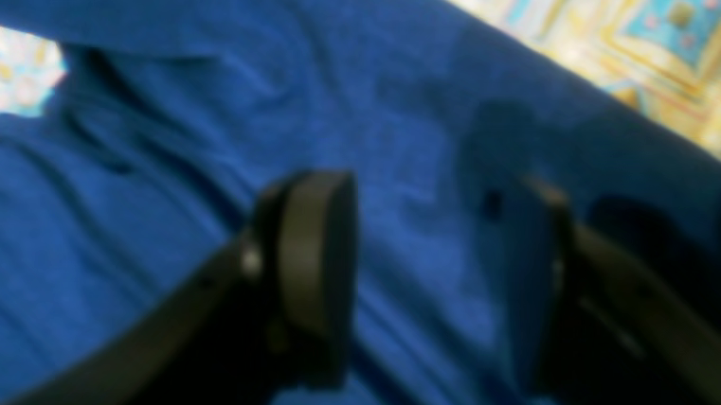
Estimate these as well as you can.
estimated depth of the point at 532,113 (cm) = 18.7
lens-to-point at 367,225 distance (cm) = 21.4
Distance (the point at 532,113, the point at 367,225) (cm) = 7.8
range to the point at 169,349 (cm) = 7.0
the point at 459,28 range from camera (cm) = 20.1
